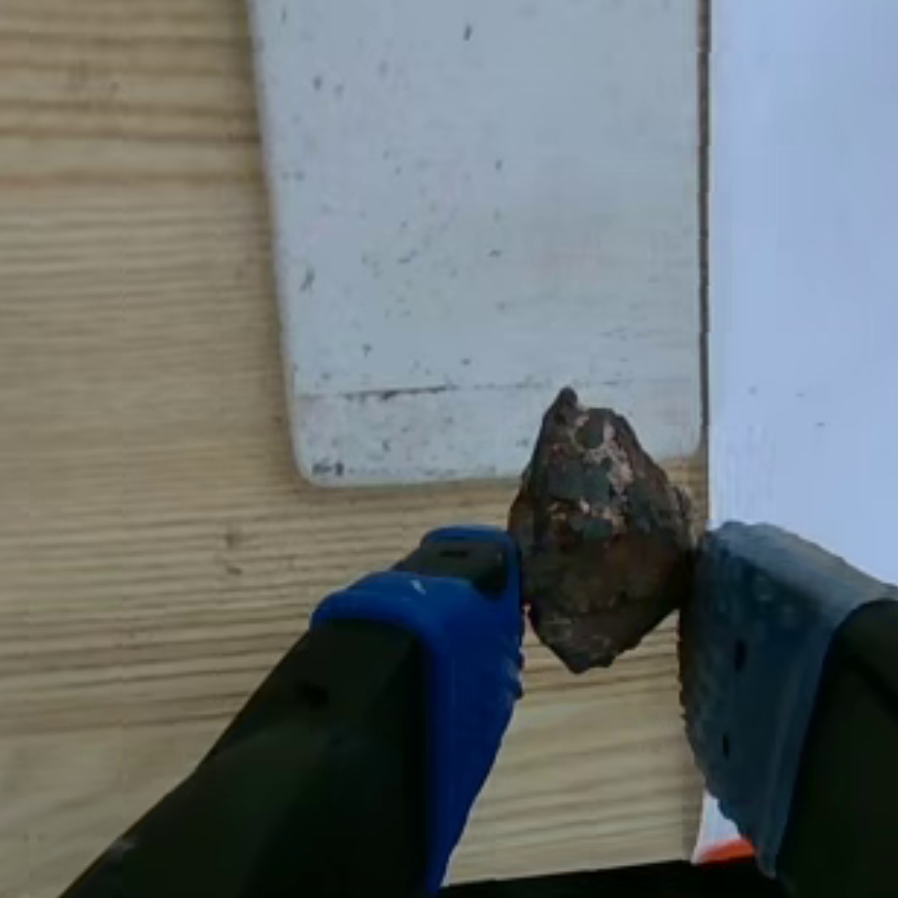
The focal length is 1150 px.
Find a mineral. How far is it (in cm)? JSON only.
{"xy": [599, 532], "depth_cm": 13.2}
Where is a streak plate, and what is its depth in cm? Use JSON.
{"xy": [482, 190], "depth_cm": 15.8}
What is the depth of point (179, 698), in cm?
18.6
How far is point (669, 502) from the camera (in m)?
0.137
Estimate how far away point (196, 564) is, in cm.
18.0
